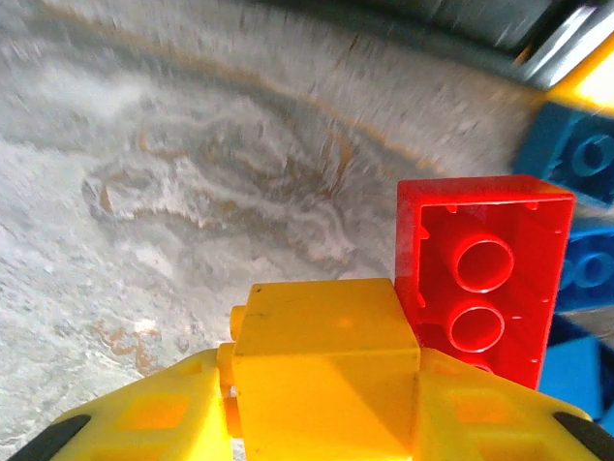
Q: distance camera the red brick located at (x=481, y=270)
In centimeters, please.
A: Maybe 8.3 centimeters.
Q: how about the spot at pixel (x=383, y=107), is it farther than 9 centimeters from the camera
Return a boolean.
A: True
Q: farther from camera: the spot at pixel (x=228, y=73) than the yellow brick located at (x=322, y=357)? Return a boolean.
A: True
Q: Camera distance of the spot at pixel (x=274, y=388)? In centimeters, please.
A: The camera is 7.4 centimeters from the spot at pixel (x=274, y=388).
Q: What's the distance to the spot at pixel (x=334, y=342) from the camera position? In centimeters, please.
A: The camera is 7.5 centimeters from the spot at pixel (x=334, y=342).
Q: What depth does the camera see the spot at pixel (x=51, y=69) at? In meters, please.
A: Looks like 0.131 meters.
